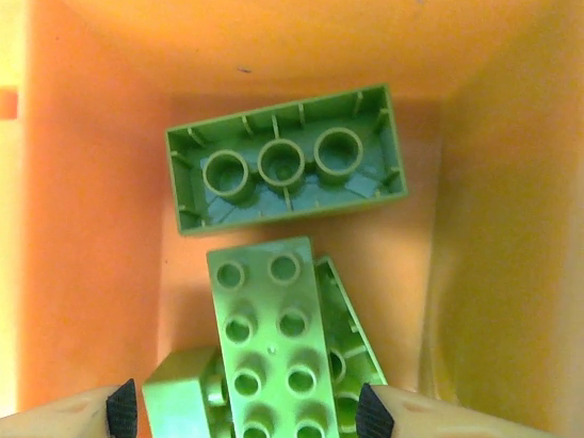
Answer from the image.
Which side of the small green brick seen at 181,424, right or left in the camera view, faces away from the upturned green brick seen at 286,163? Left
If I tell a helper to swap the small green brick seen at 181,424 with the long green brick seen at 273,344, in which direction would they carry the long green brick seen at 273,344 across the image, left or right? Left
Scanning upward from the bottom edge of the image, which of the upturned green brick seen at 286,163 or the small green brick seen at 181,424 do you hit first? The small green brick
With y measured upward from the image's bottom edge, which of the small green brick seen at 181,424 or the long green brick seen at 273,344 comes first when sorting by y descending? The long green brick
